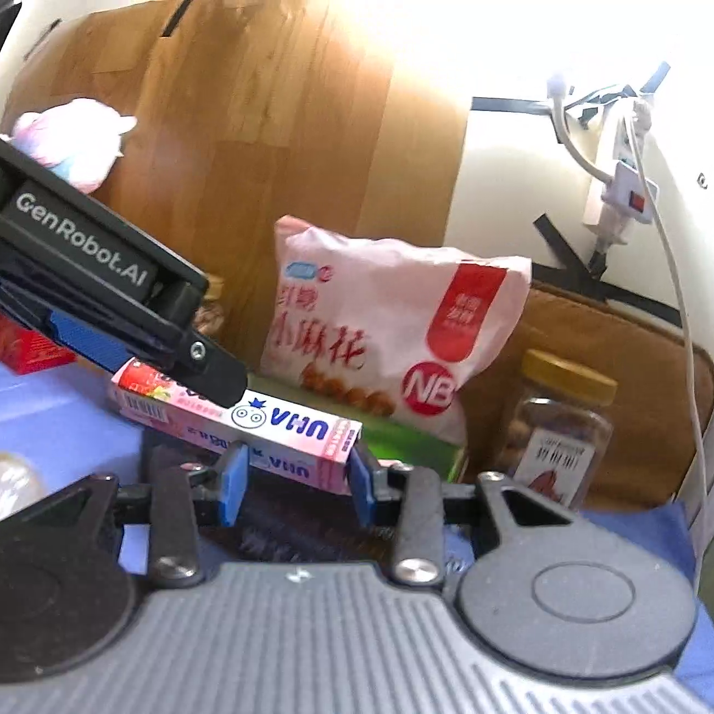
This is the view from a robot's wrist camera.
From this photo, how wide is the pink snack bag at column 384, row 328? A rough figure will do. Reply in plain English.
The physical width of the pink snack bag at column 384, row 328 comes out to 8 in.
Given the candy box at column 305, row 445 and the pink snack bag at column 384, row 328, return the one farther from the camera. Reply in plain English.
Out of the candy box at column 305, row 445 and the pink snack bag at column 384, row 328, the one further from the camera is the pink snack bag.
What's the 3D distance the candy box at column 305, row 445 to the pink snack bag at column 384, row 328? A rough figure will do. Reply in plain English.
Measured in 3D, the distance from the candy box at column 305, row 445 to the pink snack bag at column 384, row 328 is 8 in.
